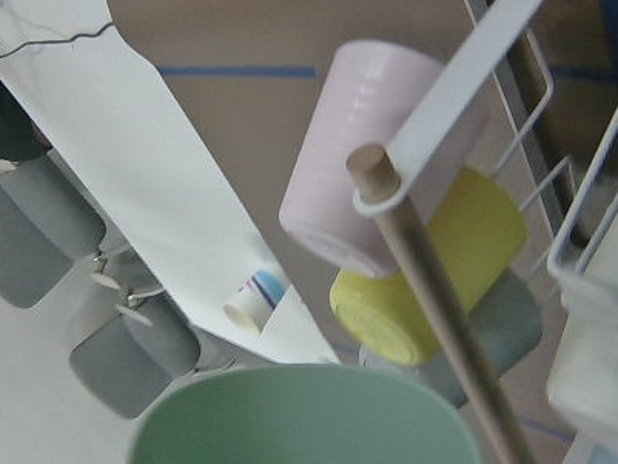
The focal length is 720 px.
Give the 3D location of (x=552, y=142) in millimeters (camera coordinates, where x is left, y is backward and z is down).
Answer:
(-127, -385, -47)

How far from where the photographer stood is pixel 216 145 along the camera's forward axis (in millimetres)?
640

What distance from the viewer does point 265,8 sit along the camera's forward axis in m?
0.456

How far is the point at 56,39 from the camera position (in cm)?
83.1

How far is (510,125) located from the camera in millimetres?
394

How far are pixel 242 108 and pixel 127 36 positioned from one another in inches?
5.77

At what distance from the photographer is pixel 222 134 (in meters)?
0.612

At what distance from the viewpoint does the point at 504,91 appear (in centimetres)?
37.6

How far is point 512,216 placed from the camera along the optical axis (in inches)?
13.52

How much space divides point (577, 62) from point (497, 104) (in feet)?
0.178

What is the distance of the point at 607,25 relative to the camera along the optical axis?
0.322 m

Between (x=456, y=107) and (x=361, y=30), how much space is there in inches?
8.32

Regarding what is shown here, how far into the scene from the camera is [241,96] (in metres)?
0.544

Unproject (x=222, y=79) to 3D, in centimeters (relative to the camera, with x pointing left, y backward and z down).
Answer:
(6.6, -54.5, -11.8)

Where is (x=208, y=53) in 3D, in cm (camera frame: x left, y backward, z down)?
(7.6, -53.2, -13.5)
